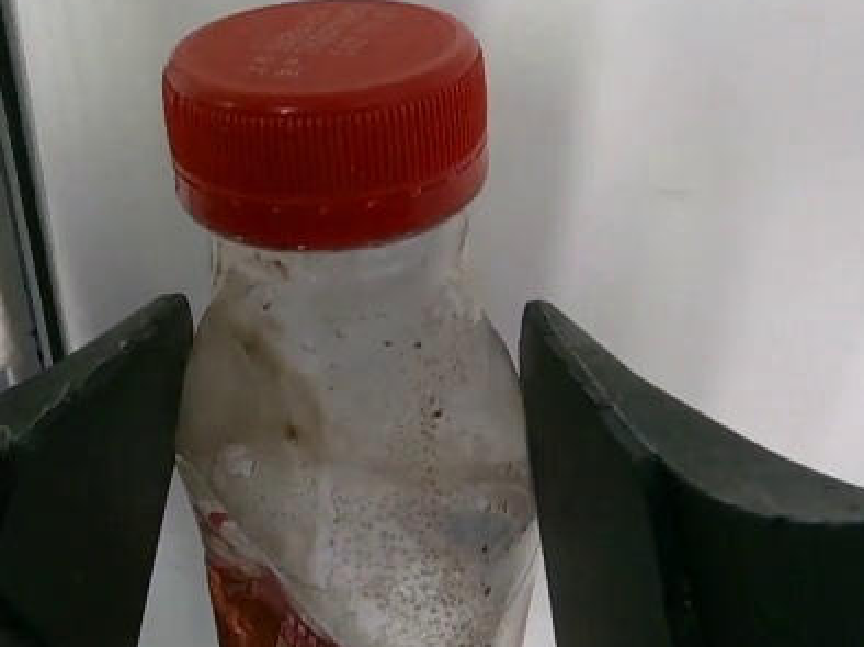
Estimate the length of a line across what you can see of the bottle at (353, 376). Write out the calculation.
True size ≈ 4.9 cm
Opposite edges: (185, 395), (510, 359)
Size in the image = √((510 − 185)² + (395 − 359)²) = 327 px
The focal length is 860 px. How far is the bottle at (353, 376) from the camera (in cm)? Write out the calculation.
Depth = focal length × true size / size in the image = 860 × 4.9 / 327 = 12.9 cm
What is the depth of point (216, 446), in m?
0.12
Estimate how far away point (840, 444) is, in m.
0.21
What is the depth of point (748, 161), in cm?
17.4
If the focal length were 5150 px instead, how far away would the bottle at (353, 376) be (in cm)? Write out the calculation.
Depth = focal length × true size / size in the image = 5150 × 4.9 / 327 = 77.2 cm
